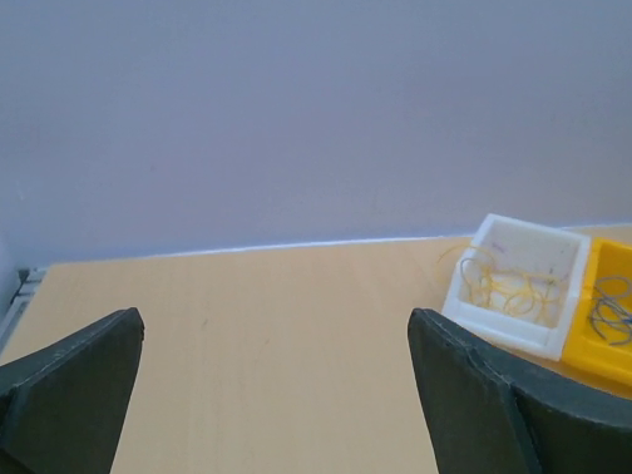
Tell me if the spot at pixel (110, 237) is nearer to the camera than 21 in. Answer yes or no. no
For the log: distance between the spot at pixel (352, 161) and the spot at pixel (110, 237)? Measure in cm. Approximately 35.4 cm.
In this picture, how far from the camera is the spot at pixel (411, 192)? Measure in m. I'd say 0.719 m.
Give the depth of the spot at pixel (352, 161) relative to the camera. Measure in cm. Estimated at 68.0 cm.
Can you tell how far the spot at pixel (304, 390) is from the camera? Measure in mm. Roughly 461 mm.
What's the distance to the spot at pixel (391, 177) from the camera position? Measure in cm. That's 70.2 cm.
